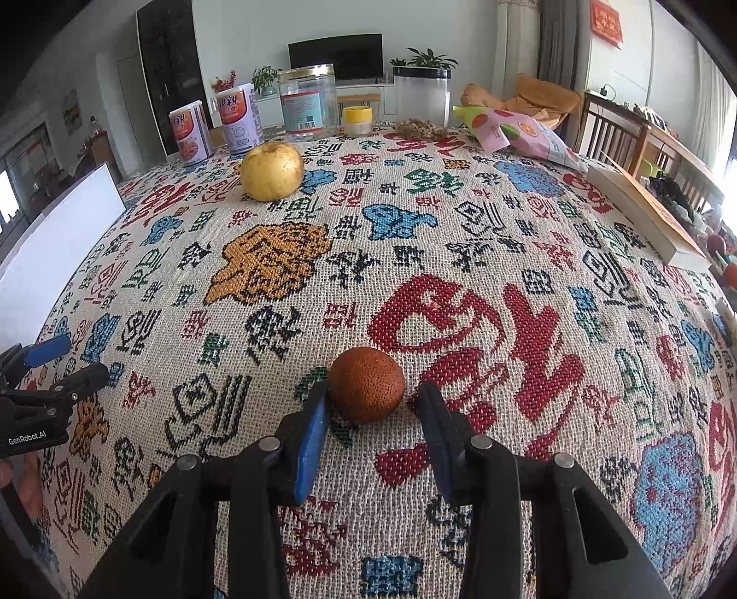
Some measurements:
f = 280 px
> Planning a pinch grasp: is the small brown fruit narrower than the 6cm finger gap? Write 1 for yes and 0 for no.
1
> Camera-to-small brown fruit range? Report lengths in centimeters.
roughly 10.5cm
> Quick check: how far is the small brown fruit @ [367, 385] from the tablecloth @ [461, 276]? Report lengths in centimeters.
roughly 10.1cm
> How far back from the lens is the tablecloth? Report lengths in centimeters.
roughly 17.1cm
